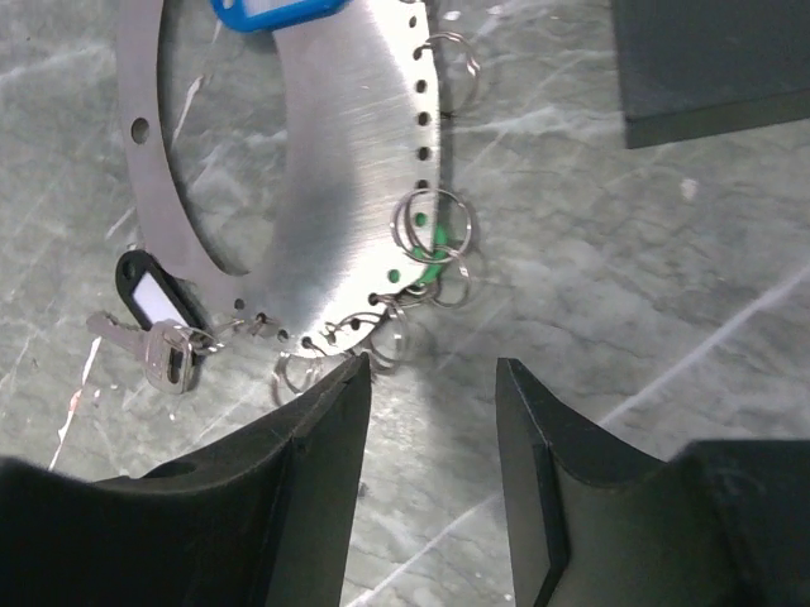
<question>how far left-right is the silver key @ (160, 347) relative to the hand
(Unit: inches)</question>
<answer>3.9 in to the left.</answer>
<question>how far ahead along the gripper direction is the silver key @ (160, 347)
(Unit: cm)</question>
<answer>About 3.1 cm.</answer>
